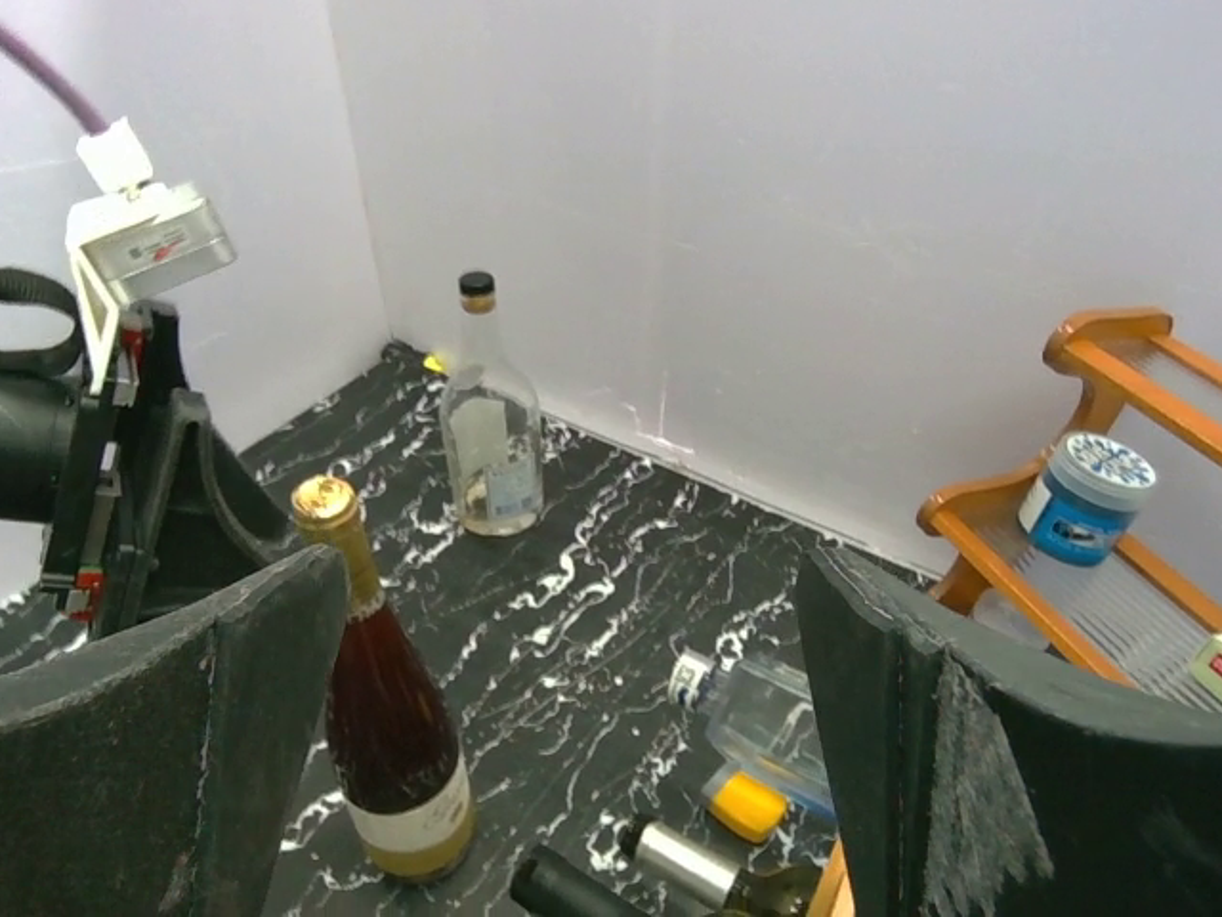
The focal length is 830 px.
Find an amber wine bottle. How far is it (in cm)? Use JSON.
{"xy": [392, 734], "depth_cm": 45.0}
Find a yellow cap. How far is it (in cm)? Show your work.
Location: (747, 803)
Endpoints: (709, 782), (776, 826)
Span in pixels = √((776 − 709)² + (826 − 782)²) = 80 px
Actual span ≈ 5.3 cm
Distance = focal length × actual span / span in pixels = 830 × 5.3 / 80 = 55.0 cm
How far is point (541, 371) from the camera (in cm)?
95.6
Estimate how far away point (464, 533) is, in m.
0.81
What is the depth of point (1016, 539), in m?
0.58
